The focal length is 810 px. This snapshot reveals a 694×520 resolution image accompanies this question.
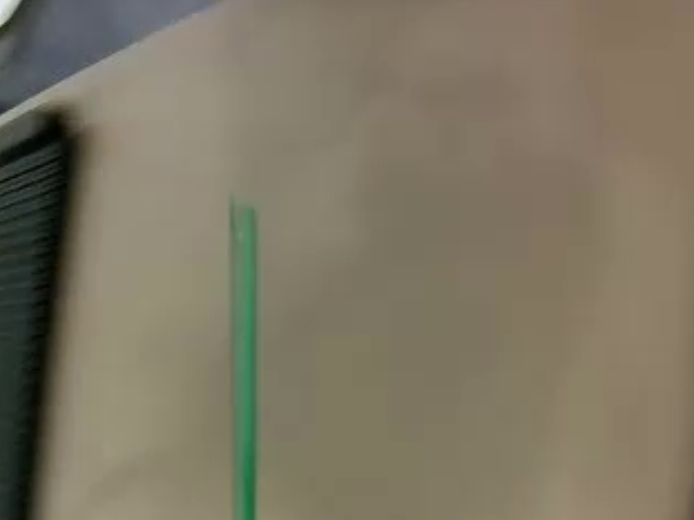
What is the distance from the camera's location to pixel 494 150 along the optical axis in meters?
0.442

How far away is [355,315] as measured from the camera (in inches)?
19.07

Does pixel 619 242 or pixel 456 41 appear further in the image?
pixel 456 41

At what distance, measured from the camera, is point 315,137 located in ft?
1.757

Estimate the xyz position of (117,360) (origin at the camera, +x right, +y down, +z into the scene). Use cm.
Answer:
(-18.7, 8.1, 63.5)

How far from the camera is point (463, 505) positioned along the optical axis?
410 millimetres

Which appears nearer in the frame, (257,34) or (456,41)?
(456,41)

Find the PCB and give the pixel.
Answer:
[246,393]

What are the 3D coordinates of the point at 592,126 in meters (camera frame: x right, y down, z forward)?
(0.128, -0.071, 0.404)

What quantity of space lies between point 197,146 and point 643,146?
1.165 feet

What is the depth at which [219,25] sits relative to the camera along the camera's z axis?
2.074 ft

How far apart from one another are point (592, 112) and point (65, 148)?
0.514 metres

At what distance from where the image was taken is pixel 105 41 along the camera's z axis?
7.867ft

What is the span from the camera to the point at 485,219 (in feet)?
1.436

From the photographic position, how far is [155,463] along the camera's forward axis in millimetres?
578

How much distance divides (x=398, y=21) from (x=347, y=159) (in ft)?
0.317

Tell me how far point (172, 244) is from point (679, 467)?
1.353ft

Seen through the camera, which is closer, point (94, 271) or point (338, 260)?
point (338, 260)
